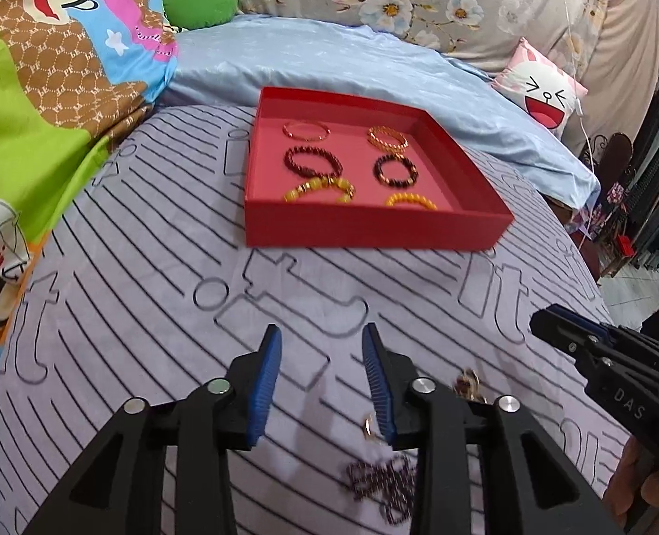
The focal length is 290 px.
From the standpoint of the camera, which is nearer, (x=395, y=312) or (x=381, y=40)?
(x=395, y=312)

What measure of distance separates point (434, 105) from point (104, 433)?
0.609m

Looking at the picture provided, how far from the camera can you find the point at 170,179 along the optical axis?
249mm

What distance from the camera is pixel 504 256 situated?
27.6 cm

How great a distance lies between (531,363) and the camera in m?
0.201

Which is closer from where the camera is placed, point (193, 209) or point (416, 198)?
point (193, 209)

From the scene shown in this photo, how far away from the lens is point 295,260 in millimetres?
220

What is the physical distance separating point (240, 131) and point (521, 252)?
374mm

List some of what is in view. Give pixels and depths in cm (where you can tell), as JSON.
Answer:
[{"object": "colourful cartoon blanket", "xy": [13, 114]}, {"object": "dark beaded chain", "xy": [385, 483]}, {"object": "small gold ring", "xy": [367, 428]}, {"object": "red tray", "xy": [367, 230], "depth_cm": 22.0}, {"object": "green cushion", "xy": [198, 1]}, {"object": "white cartoon pillow", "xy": [541, 91], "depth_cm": 77.1}]

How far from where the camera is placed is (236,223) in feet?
0.759

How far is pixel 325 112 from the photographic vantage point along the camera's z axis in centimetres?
36.1

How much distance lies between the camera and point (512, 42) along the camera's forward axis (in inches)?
31.76

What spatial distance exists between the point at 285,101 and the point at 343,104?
0.081 meters

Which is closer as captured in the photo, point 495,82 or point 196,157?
point 196,157

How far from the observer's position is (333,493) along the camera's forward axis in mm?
128

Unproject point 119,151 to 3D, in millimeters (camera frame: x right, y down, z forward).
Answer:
(-257, -141, 266)

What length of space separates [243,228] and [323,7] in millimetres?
1170

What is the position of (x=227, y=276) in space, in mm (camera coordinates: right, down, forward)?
(-73, 7, 200)
